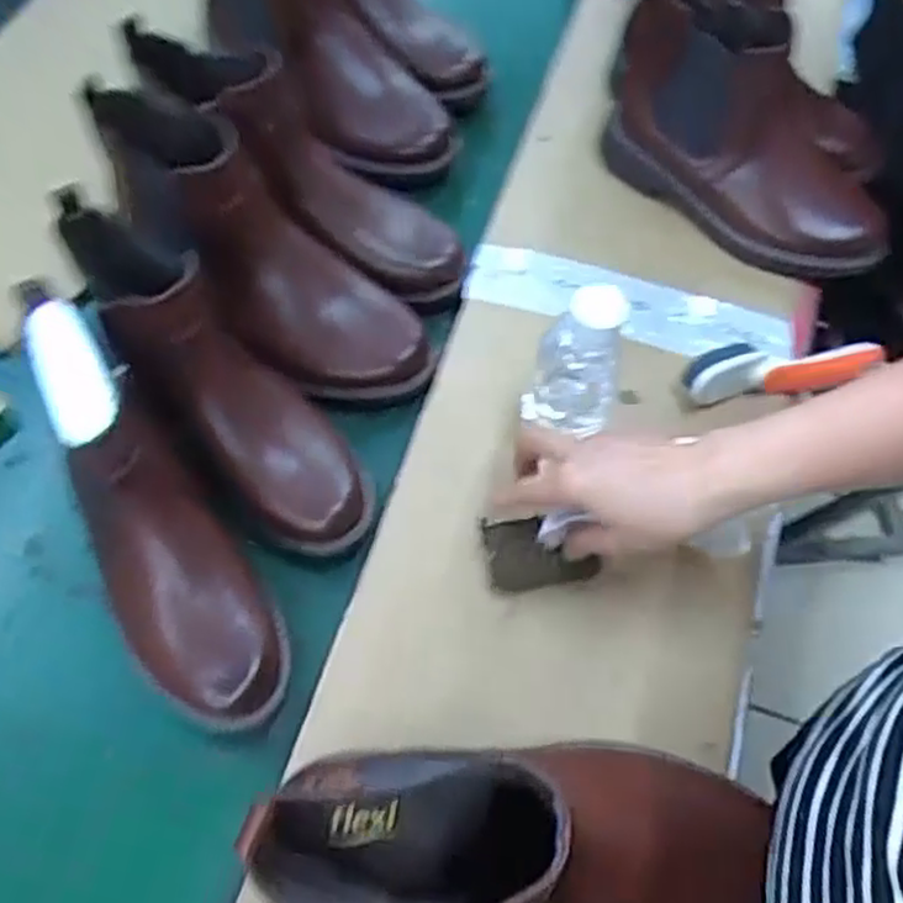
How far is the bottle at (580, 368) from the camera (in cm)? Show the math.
Opposite edges: (604, 283), (558, 430)
True span ≈ 9.8 cm
Span in pixels = sqrt((604 - 558)^2 + (430 - 283)^2) = 154 px
Focal length ≈ 860 px
Depth = focal length * true span / span in pixels = 860 * 9.8 / 154 = 54.7 cm
